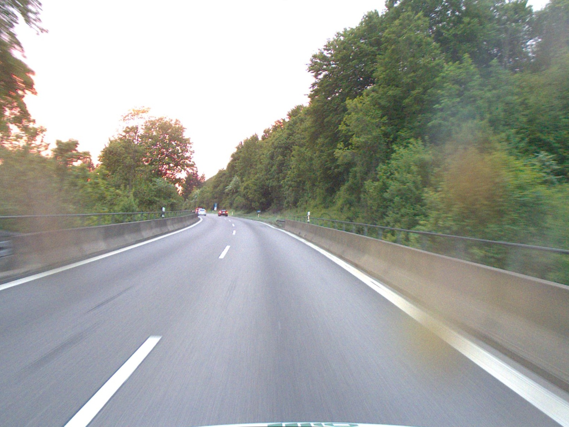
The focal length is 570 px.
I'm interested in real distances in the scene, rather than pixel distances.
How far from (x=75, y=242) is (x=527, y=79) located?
44902mm

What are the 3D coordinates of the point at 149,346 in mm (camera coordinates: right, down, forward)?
(-1533, 1442, 6519)

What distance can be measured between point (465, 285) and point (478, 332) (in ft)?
4.03

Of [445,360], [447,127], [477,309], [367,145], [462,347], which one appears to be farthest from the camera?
[367,145]

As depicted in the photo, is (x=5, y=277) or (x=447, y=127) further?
(x=447, y=127)

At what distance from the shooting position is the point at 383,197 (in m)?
42.4

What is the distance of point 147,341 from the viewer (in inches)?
270

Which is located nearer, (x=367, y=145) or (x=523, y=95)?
(x=367, y=145)

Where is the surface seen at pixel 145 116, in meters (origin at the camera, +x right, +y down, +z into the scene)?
(-17.90, -11.91, 74.12)

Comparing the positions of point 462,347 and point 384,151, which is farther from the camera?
point 384,151

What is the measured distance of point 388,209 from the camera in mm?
39417

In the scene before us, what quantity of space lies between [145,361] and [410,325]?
3.74m

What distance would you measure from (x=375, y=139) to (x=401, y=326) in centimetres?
3974

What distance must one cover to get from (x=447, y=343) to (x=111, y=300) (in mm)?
5690

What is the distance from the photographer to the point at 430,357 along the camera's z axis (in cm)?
626

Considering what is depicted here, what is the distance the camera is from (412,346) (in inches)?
265

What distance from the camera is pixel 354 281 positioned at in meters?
12.6

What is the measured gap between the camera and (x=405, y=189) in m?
36.4

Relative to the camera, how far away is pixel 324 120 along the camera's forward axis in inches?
2502

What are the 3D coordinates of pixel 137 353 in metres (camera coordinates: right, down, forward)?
(-1.57, 1.43, 6.17)

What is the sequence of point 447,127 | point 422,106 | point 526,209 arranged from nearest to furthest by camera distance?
point 526,209
point 447,127
point 422,106

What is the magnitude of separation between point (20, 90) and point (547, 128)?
38.3 meters

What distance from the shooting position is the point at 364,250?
16709 millimetres
